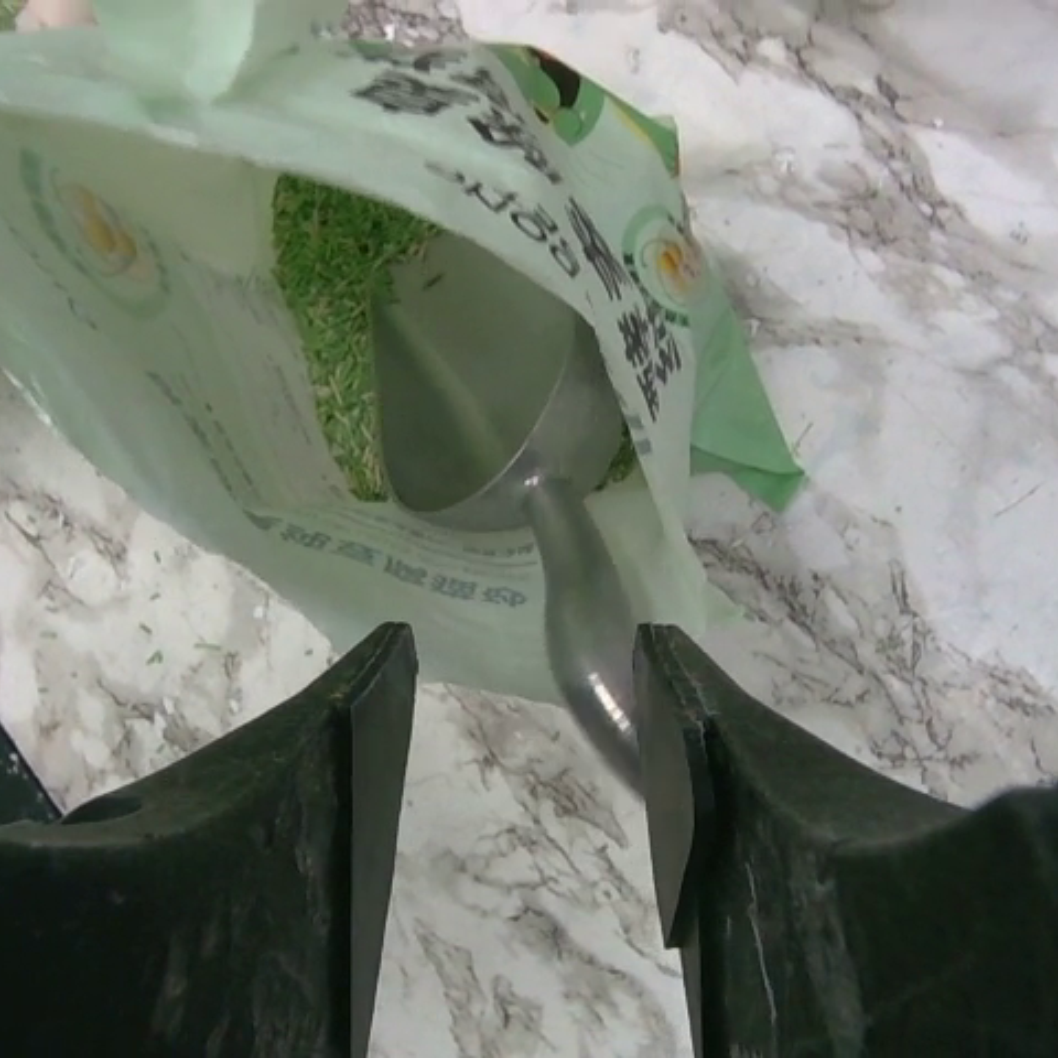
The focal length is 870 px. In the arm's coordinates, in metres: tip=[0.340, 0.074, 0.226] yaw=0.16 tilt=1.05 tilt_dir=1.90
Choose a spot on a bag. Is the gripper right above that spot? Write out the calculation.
Bag: pixel (67, 181)
Where the gripper would land: (690, 649)
Offset right in the image ≈ -0.119 m
Offset up in the image ≈ 0.111 m
Image right, in the arm's axes = (cos(yaw), sin(yaw)) = (cos(0.16), sin(0.16)) = (0.987, 0.159)
Image up, in the arm's axes = (-sin(yaw), cos(yaw)) = (-0.159, 0.987)
Move = offset right × image right + offset up × image up = -0.119 × (0.987, 0.159) + 0.111 × (-0.159, 0.987) = (-0.135, 0.091) m
New position = tip + move = (0.340, 0.074) + (-0.135, 0.091) = (0.205, 0.165) m
Distance to move = √((-0.135)² + 0.091²) = 0.163 m
Lined up (within 0.02 m)? 0.163 ≥ 0.02, so no
